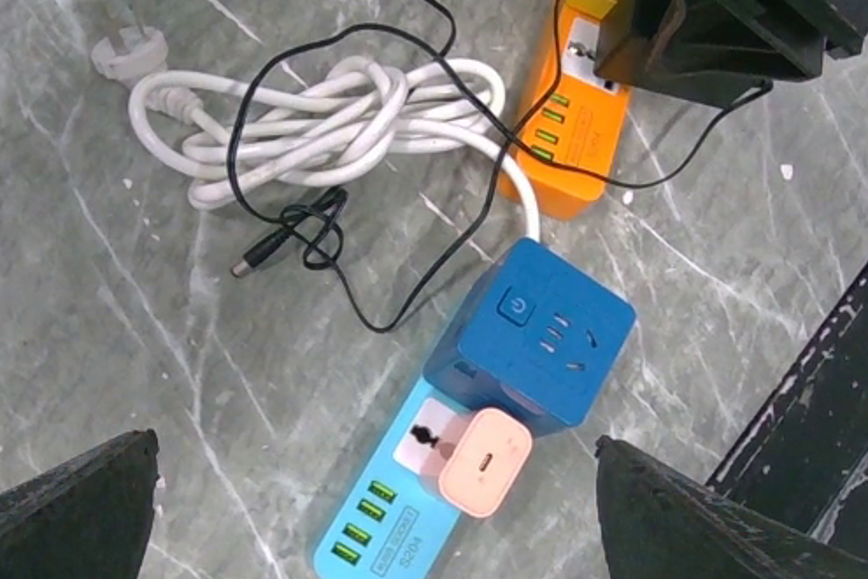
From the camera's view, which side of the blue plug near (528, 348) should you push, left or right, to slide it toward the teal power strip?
Right
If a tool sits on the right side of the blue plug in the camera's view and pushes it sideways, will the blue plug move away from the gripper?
No
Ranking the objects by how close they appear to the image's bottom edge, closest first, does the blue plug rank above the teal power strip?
No
